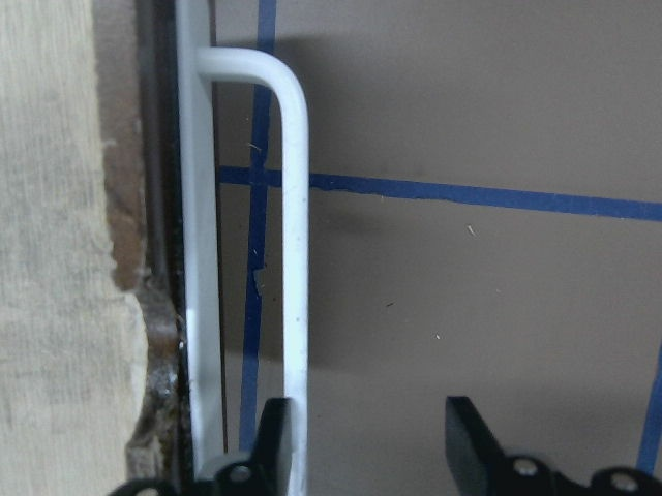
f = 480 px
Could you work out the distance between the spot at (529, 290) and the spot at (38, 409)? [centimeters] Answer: 24.4 centimeters.
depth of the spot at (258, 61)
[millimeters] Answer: 137 millimeters.
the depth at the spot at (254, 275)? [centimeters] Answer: 28.7 centimeters.
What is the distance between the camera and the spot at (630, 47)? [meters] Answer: 0.244 meters.
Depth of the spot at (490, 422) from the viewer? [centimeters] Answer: 28.4 centimeters.
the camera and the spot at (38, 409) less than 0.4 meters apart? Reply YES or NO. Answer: YES.
